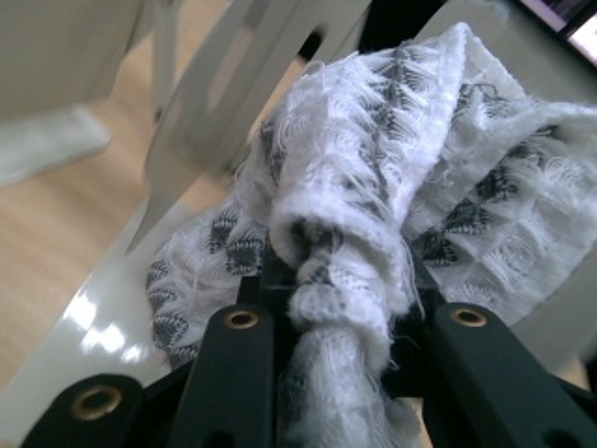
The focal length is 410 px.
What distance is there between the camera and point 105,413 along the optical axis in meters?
0.054

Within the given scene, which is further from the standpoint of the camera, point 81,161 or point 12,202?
point 81,161

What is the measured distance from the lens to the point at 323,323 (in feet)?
0.226

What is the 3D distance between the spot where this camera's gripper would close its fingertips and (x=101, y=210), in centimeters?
14.3

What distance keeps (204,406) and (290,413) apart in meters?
0.019

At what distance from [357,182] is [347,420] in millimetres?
42

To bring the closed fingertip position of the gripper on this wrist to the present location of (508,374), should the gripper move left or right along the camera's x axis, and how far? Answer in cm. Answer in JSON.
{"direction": "right", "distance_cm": 2.1}

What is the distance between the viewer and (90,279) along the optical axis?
18.1cm

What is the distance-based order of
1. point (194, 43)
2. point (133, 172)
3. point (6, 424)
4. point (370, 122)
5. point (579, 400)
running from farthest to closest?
point (194, 43)
point (133, 172)
point (6, 424)
point (370, 122)
point (579, 400)

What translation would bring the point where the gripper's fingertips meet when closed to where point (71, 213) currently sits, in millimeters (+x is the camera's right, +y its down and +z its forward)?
(-118, -11, 83)

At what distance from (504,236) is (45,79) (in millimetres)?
209

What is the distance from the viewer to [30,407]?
0.141 metres

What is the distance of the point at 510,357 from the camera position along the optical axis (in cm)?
6.1

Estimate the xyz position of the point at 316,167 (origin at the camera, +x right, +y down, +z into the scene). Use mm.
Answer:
(4, -11, 82)

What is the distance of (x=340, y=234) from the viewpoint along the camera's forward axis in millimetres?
74

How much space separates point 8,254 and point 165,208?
0.260 feet

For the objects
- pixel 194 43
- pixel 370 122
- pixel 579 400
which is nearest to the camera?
pixel 579 400

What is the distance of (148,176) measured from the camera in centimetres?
23.6

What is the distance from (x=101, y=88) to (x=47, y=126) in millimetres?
35

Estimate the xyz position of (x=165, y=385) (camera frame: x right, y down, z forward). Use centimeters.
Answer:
(-2.2, 2.6, 6.6)

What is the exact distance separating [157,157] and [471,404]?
233 millimetres

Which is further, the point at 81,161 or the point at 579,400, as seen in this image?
the point at 81,161

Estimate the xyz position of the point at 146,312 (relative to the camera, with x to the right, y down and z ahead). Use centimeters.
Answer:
(-7.0, 4.1, 18.6)

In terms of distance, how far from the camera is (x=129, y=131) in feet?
0.818

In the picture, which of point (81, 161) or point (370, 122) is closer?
point (370, 122)

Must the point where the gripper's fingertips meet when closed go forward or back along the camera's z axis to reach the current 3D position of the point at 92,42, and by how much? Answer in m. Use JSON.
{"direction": "forward", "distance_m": 0.076}

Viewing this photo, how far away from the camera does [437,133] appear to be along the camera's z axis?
8.7cm
